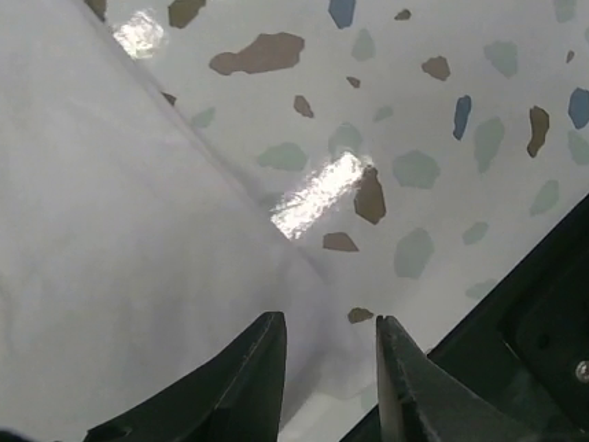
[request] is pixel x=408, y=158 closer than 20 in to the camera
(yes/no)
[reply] yes
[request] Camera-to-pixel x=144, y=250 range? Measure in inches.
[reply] 7.0 in
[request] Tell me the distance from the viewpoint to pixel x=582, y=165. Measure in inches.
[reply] 8.1 in
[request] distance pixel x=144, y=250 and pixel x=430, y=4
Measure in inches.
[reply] 5.1 in
